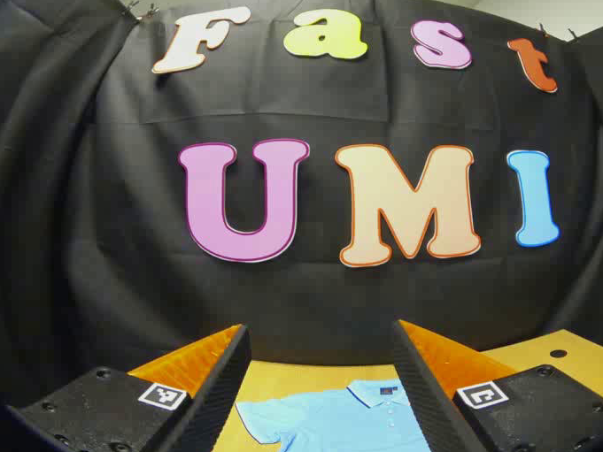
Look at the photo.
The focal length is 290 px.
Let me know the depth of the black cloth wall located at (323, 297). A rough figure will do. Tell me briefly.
Approximately 0.60 m.
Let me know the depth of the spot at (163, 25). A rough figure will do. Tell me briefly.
Approximately 0.75 m.
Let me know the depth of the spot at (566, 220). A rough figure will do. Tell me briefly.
Approximately 0.51 m.
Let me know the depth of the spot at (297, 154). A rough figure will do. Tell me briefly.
Approximately 0.59 m.
